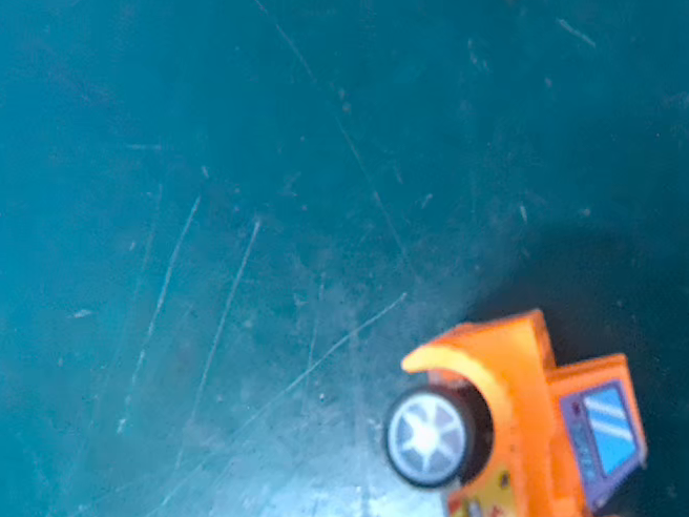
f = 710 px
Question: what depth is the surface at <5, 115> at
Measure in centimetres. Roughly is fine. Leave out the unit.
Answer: 18

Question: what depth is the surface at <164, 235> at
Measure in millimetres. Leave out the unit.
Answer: 158

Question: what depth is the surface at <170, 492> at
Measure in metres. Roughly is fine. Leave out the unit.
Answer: 0.16

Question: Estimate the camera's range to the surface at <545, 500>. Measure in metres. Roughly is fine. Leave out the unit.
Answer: 0.10

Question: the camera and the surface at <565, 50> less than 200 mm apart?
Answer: Yes.

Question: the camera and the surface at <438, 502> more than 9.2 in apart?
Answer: No.

